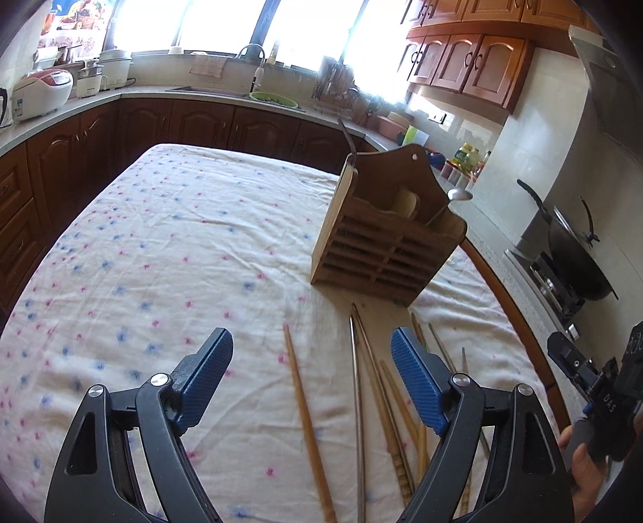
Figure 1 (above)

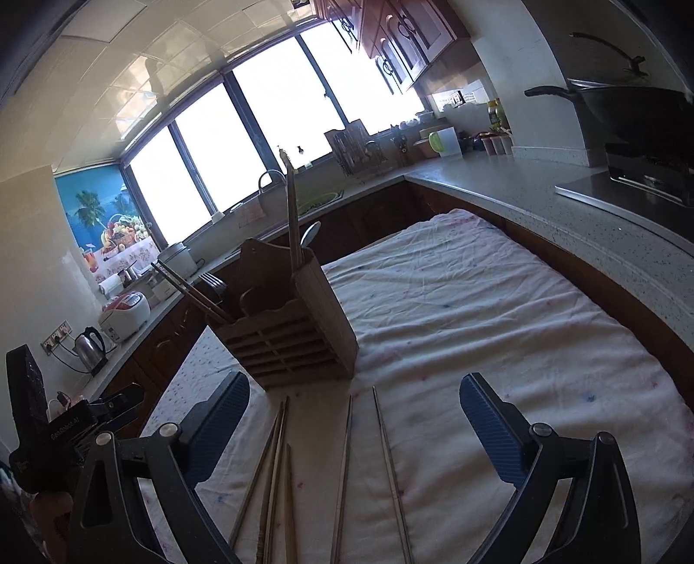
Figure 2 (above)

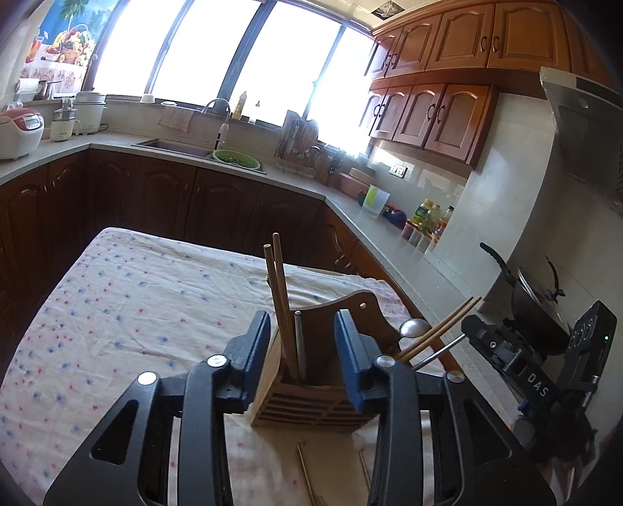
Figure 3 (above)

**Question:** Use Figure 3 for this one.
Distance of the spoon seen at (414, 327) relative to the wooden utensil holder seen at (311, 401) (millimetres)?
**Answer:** About 143mm, straight-line.

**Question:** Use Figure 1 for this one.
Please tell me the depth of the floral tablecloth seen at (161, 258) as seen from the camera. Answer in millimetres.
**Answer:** 241mm.

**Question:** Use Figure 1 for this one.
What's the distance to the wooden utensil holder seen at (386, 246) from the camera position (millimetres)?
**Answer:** Maybe 254mm.

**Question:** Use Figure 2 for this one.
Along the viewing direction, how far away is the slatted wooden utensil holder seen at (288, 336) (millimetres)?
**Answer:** Roughly 284mm from the viewpoint.

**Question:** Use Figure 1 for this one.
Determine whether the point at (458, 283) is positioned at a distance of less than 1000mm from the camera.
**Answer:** yes

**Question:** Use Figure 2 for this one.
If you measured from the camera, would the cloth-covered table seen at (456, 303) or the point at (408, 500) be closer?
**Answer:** That's the point at (408, 500).

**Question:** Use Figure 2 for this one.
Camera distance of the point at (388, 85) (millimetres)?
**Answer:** It's 1408mm away.

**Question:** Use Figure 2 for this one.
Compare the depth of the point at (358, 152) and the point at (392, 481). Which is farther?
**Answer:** Probably the point at (358, 152).

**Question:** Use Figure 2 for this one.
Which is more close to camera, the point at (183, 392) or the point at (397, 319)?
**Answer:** That would be the point at (397, 319).

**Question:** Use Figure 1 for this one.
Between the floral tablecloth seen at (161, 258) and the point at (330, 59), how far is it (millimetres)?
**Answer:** Around 1697mm, point to point.

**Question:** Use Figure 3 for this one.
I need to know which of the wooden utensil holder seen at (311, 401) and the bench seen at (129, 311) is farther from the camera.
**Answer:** I think the bench.

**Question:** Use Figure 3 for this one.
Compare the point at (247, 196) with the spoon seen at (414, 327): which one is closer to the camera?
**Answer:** The spoon seen at (414, 327).

